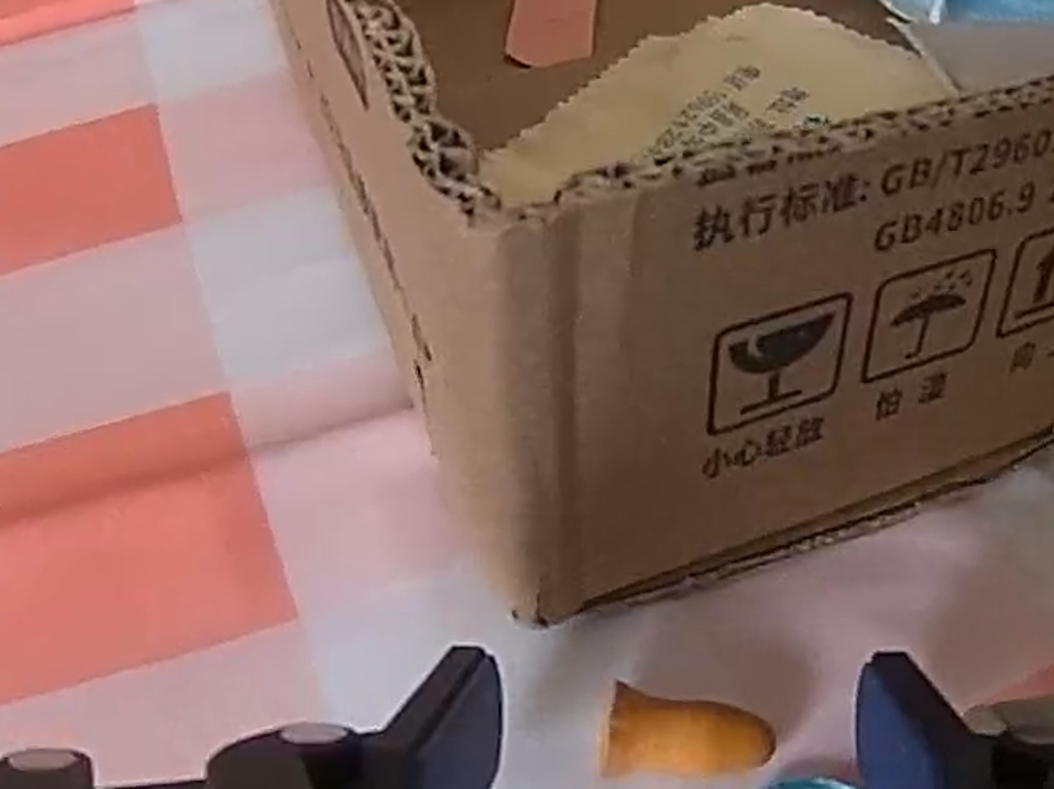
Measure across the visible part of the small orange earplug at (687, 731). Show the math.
Real size ≈ 2.5 cm
Opposite edges: (601, 730), (775, 734)
Apparent size = √((775 - 601)² + (734 - 730)²) = 174 px
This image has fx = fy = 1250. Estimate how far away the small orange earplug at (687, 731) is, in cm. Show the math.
Depth = focal length × real size / apparent size = 1250 × 2.5 / 174 = 18.0 cm
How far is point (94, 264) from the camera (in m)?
0.24
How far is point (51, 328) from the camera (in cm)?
22.9
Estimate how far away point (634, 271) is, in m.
0.14
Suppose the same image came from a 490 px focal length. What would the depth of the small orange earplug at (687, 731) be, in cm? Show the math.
Depth = focal length × real size / apparent size = 490 × 2.5 / 174 = 7.0 cm
